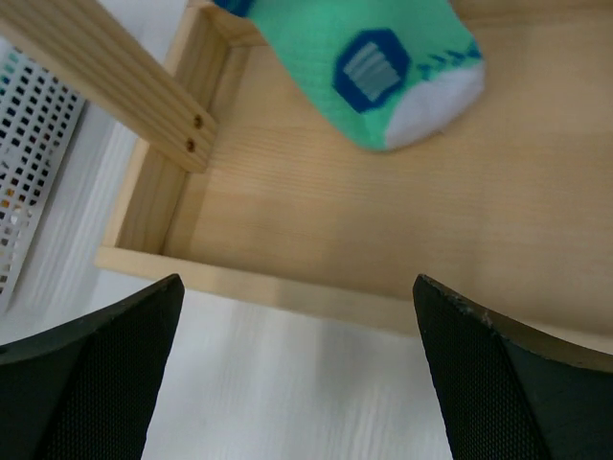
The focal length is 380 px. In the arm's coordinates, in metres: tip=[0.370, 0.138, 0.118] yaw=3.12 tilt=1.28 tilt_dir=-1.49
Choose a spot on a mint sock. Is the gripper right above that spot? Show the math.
Mint sock: at (390, 69)
Spot straight below the gripper: (330, 307)
Offset right in the picture ≈ 0.043 m
Offset up in the picture ≈ 0.138 m
Picture right, in the arm's axes = (cos(yaw), sin(yaw)) = (cos(3.12), sin(3.12)) = (-1.000, 0.022)
Picture up, in the arm's axes = (-sin(yaw), cos(yaw)) = (-0.022, -1.000)
Move = offset right × picture right + offset up × picture up = 0.043 × (-1.000, 0.022) + 0.138 × (-0.022, -1.000) = (-0.046, -0.137) m
Goal = tip + move = (0.370, 0.138) + (-0.046, -0.137) = (0.324, 0.001) m
Length of the move = √((-0.046)² + (-0.137)²) = 0.145 m
Lined up (within 0.02 m)? 0.145 ≥ 0.02, so no
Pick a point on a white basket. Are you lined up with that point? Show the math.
White basket: at (39, 107)
Spot straight below the gripper: (330, 307)
Offset right in the picture ≈ -0.267 m
Offset up in the picture ≈ 0.196 m
Picture right, in the arm's axes = (cos(yaw), sin(yaw)) = (cos(3.12), sin(3.12)) = (-1.000, 0.022)
Picture up, in the arm's axes = (-sin(yaw), cos(yaw)) = (-0.022, -1.000)
Move = offset right × picture right + offset up × picture up = -0.267 × (-1.000, 0.022) + 0.196 × (-0.022, -1.000) = (0.263, -0.202) m
Goal = tip + move = (0.370, 0.138) + (0.263, -0.202) = (0.633, -0.064) m
Length of the move = √(0.263² + (-0.202)²) = 0.332 m
Lined up (within 0.02 m)? 0.332 ≥ 0.02, so no
